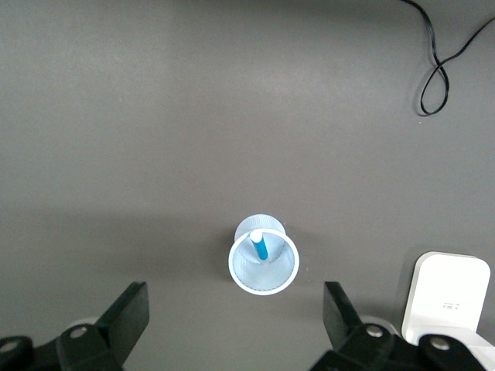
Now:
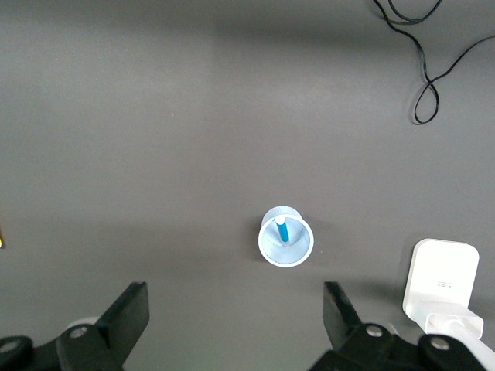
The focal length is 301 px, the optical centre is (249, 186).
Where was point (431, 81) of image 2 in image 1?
[440, 63]
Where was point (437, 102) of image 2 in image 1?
[446, 89]
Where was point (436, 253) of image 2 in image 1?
[442, 269]
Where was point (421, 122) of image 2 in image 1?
[427, 113]
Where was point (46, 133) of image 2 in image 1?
out of view
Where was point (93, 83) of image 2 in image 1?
[12, 55]
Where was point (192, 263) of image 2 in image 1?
[148, 285]
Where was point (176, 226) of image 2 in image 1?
[128, 240]
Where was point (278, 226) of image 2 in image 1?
[254, 243]
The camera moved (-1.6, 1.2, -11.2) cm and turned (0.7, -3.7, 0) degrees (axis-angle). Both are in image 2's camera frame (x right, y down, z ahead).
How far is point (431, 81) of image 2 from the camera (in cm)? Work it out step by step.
Match in image 1: (440, 63)
Lens distortion: small
With the camera's turn undone = (440, 63) rotated by (-0.7, 3.7, 0) degrees = (467, 62)
Shift in x = 467 - 431 = 36 px
Pixels from centre = 467 - 249 = 218 px
Depth = (focal length * move right - pixels from centre * move ahead) / shift = (301 * (-1.6) - 218 * (-11.2)) / 36 = (-481.6 - (-2441.6)) / 36 = 1960 / 36 = 54.4 cm
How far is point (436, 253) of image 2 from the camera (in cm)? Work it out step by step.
Match in image 1: (442, 269)
Lens distortion: small
With the camera's turn undone = (442, 269) rotated by (-0.7, 3.7, 0) degrees = (471, 277)
Shift in x = 471 - 436 = 35 px
Pixels from centre = 471 - 249 = 222 px
Depth = (focal length * move right - pixels from centre * move ahead) / shift = (301 * (-1.6) - 222 * (-11.2)) / 35 = (-481.6 - (-2486.4)) / 35 = 2004.8 / 35 = 57.3 cm
